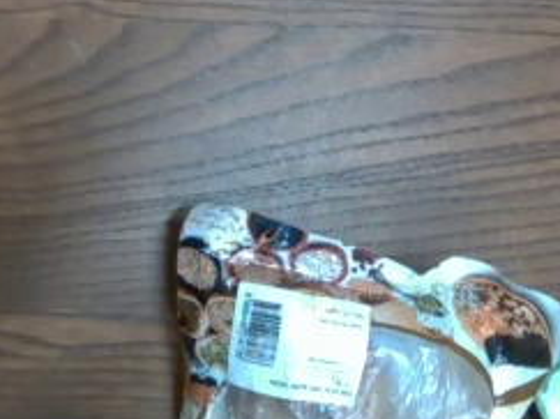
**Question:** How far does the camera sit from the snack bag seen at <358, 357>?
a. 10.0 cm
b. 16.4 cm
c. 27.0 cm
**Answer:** c.

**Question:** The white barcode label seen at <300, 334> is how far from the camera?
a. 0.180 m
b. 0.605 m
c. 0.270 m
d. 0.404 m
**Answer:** c.

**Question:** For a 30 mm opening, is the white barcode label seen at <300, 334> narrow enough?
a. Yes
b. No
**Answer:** b.

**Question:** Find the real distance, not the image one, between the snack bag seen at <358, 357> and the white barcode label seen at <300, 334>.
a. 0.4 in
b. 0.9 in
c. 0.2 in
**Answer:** b.

